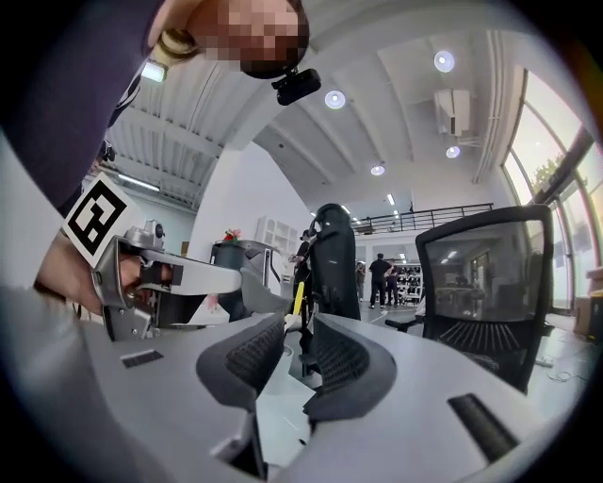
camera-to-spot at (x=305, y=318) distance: 3 feet
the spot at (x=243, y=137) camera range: 5 feet
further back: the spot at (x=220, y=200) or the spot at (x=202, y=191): the spot at (x=202, y=191)
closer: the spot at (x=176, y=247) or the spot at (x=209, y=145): the spot at (x=209, y=145)
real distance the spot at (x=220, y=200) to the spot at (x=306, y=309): 5 feet
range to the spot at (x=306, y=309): 3 feet
